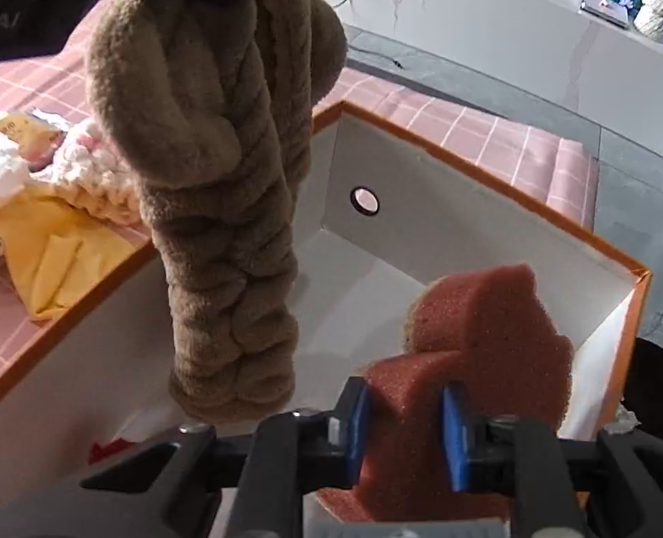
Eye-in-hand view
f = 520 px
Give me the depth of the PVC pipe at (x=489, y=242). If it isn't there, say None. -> None
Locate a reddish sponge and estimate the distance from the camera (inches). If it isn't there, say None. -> (x=484, y=330), 6.3 in
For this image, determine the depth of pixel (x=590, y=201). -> Approximately 18.0 in.
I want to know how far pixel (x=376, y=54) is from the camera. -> Approximately 54.4 in.
